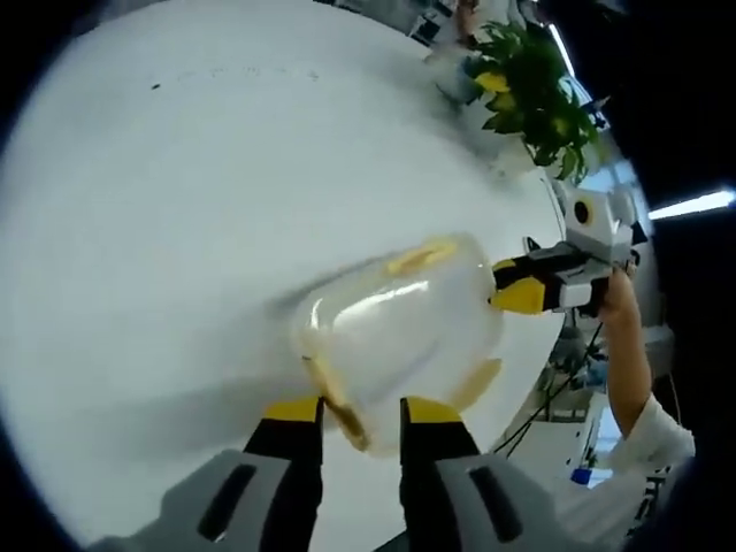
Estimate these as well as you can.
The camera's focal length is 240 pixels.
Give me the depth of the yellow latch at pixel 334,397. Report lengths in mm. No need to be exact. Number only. 113
